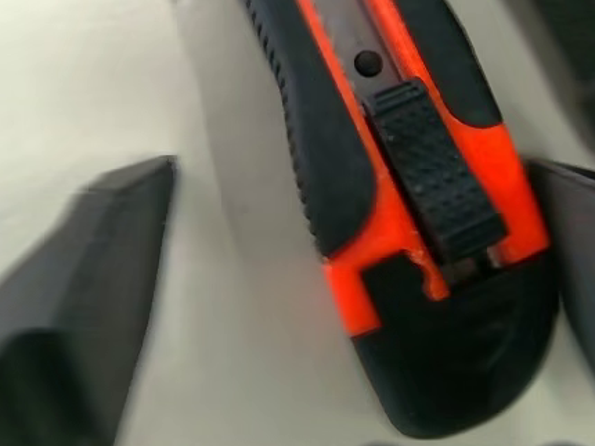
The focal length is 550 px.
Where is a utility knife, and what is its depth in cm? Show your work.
Location: (379, 119)
Edge pixels: (288, 135), (479, 67)
Size in pixels = √((479 - 288)² + (135 - 67)²) = 203 px
Real size ≈ 3.5 cm
Distance from the camera = focal length · real size / size in pixels = 550 · 3.5 / 203 = 9.5 cm
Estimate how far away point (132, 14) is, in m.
0.11
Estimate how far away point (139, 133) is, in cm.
10.6
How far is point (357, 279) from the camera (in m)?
0.09
